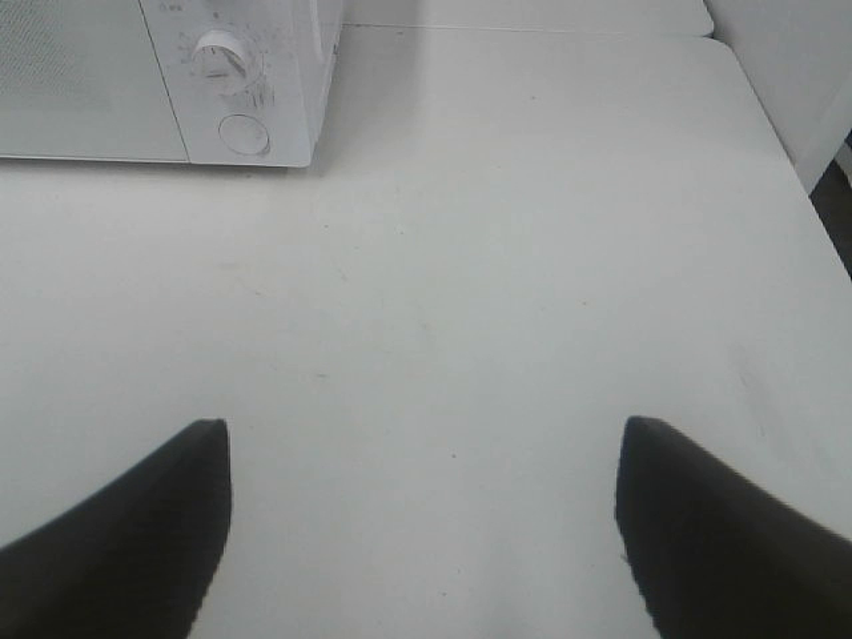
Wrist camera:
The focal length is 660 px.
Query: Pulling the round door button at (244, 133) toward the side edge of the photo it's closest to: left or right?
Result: left
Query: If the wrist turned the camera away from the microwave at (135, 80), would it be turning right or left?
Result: right
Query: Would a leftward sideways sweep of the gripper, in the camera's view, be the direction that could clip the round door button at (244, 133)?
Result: yes
